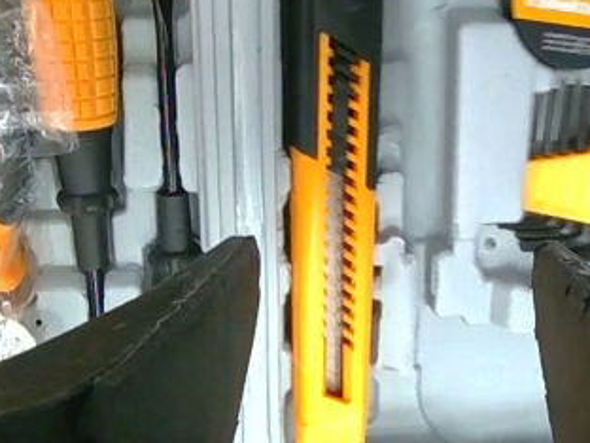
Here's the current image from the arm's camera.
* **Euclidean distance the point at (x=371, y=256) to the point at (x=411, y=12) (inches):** 2.9
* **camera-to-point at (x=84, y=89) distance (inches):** 7.9
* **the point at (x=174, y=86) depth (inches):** 8.1
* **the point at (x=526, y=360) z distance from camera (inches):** 10.2
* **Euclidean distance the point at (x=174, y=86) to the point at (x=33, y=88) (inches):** 1.4
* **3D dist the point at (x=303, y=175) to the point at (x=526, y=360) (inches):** 4.5
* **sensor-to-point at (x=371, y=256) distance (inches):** 8.7
